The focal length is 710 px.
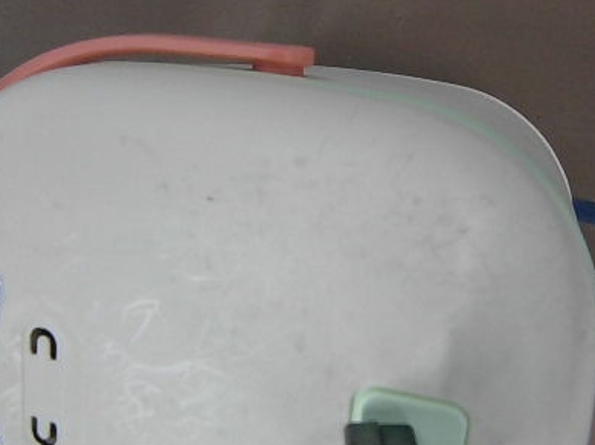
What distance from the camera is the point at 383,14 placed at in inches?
12.33

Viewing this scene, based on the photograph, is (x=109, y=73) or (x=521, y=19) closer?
(x=109, y=73)

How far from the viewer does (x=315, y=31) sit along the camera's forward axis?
326mm

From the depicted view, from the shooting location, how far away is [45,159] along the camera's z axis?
0.17 m

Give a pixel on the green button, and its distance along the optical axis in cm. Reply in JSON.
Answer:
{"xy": [441, 435], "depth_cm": 15.1}

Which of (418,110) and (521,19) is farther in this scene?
(521,19)

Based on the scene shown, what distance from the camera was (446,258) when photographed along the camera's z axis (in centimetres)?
14.4

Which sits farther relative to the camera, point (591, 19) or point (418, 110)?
point (591, 19)

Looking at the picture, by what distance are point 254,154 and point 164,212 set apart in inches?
1.00

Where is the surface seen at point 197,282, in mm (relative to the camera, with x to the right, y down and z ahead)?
(-23, 14, 162)

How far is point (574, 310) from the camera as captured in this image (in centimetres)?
14.9

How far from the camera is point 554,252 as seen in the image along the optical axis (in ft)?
0.48

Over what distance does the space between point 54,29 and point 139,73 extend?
0.747ft

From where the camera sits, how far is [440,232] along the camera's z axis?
144 mm

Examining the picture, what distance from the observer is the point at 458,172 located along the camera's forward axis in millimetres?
145

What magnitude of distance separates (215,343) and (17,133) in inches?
2.81

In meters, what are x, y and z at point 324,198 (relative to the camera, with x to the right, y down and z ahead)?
(0.006, -0.005, 0.149)

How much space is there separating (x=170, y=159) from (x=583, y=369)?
103 millimetres
